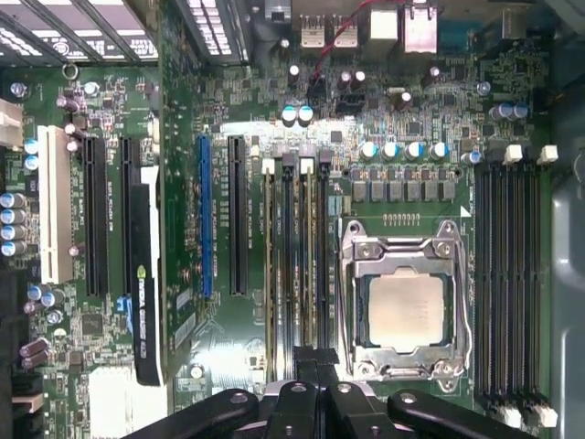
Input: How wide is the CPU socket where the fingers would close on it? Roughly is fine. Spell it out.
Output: Eight centimetres
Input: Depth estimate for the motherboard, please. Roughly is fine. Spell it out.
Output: Twenty centimetres
